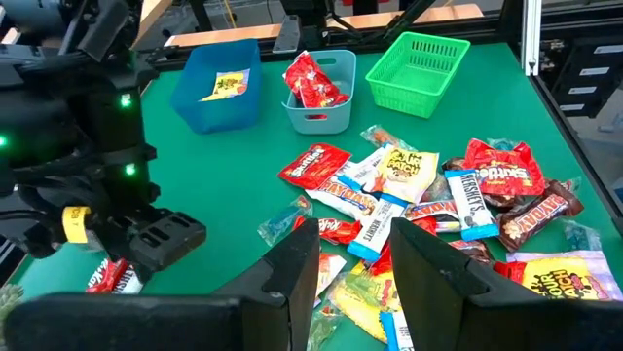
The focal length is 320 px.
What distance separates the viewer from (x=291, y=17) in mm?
591

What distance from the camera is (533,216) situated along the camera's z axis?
12.81 inches

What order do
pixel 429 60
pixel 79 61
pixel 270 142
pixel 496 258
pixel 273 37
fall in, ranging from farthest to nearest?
pixel 273 37 > pixel 429 60 > pixel 270 142 > pixel 496 258 > pixel 79 61

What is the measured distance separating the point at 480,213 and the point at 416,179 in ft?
0.256

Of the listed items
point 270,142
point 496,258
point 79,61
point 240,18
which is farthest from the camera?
point 240,18

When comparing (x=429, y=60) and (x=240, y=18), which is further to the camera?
(x=240, y=18)

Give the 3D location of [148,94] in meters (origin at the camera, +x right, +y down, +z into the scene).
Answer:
(-0.337, -0.171, 0.636)

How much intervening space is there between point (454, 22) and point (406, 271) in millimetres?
659

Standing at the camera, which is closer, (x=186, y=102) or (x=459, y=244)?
(x=459, y=244)

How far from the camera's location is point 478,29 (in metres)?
0.589

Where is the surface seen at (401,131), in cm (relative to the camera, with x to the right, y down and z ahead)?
(12.8, -7.0, 46.3)

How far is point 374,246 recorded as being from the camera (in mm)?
329

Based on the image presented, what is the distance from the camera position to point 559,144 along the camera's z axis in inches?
16.04

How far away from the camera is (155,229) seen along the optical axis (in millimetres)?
266

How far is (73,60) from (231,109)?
0.960 feet

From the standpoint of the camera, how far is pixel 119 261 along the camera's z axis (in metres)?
0.369

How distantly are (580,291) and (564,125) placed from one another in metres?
0.255

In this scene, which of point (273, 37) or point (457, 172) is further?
point (273, 37)

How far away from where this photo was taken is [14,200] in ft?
0.713

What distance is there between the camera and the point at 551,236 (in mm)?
330

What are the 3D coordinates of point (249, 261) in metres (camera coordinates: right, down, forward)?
(-0.075, 0.097, 0.366)

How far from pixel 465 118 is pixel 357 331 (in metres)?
0.337

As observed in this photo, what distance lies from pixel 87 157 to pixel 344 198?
256 mm
